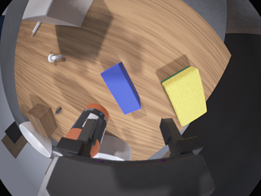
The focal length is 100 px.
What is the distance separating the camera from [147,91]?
0.15 meters

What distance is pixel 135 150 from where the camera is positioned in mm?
217

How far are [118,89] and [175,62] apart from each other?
0.09 m

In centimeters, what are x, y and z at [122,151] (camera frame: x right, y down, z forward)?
(-1.7, 10.9, 17.2)

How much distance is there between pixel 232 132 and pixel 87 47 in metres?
0.55

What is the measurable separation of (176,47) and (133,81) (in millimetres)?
84

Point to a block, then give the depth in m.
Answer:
[122,88], 0.108 m

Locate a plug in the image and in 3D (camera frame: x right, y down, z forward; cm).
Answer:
[58, 110], at (-15.3, 2.7, 16.1)

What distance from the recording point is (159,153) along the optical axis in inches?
9.03

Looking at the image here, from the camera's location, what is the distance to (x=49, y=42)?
0.351ft

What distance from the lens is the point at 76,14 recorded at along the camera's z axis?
0.246 ft

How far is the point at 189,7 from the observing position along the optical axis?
8.0cm

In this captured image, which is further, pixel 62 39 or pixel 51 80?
pixel 51 80

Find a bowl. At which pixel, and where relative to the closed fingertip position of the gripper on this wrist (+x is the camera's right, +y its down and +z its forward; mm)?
(38, 137), offset (-249, 80, 64)

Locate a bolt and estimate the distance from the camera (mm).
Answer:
(52,57), 112 mm

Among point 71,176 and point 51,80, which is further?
point 51,80

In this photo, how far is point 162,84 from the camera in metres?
0.13

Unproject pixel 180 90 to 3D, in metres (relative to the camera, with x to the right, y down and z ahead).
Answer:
(0.067, -0.010, 0.116)

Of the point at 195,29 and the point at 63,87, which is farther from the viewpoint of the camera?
the point at 63,87

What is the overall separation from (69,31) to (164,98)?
0.19 meters

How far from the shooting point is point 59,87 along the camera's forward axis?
14.6cm

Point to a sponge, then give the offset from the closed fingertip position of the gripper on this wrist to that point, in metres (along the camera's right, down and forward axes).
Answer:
(185,94), offset (0.078, -0.030, 0.026)
